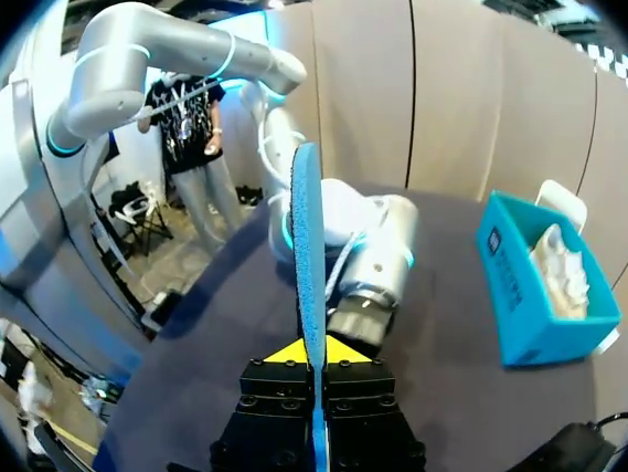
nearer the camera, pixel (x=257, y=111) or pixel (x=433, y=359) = Pixel (x=433, y=359).
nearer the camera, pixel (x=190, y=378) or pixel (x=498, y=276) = Pixel (x=190, y=378).
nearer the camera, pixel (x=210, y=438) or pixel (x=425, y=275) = Pixel (x=210, y=438).
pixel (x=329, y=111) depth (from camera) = 1.622 m.
